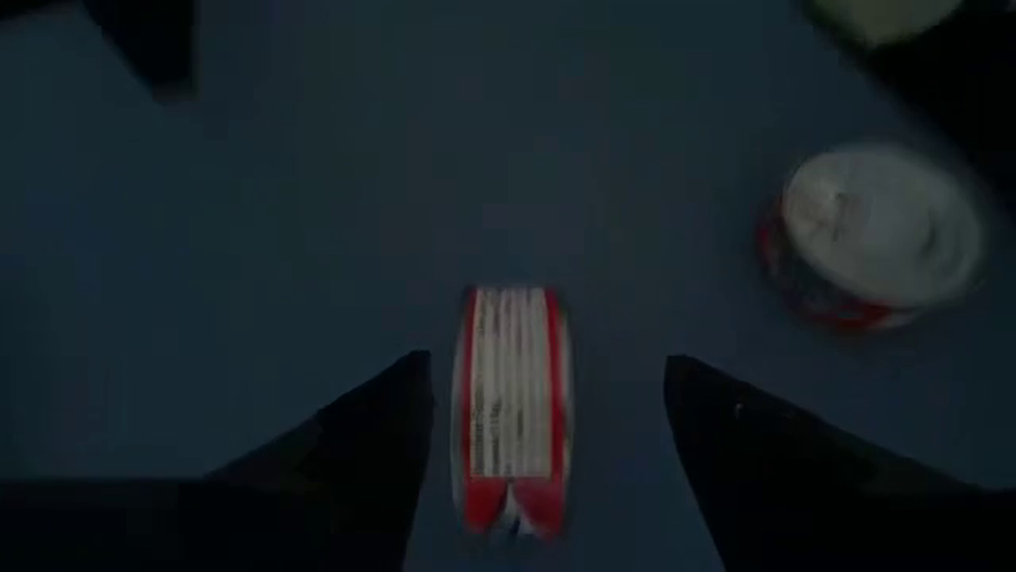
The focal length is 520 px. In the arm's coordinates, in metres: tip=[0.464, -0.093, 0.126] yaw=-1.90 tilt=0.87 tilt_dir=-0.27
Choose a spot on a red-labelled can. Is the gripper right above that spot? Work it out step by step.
Red-labelled can: at (511, 404)
Spot straight below the gripper: (558, 425)
Offset right in the picture ≈ -0.013 m
Offset up in the picture ≈ 0.006 m
Picture right, in the arm's axes = (cos(yaw), sin(yaw)) = (cos(-1.90), sin(-1.90)) = (-0.323, -0.946)
Picture up, in the arm's axes = (-sin(yaw), cos(yaw)) = (0.946, -0.323)
Move = offset right × picture right + offset up × picture up = -0.013 × (-0.323, -0.946) + 0.006 × (0.946, -0.323) = (0.010, 0.010) m
New position = tip + move = (0.464, -0.093) + (0.010, 0.010) = (0.474, -0.083) m
Length of the move = √(0.010² + 0.010²) = 0.014 m
Lined up (within 0.02 m)? 0.014 < 0.02, so yes
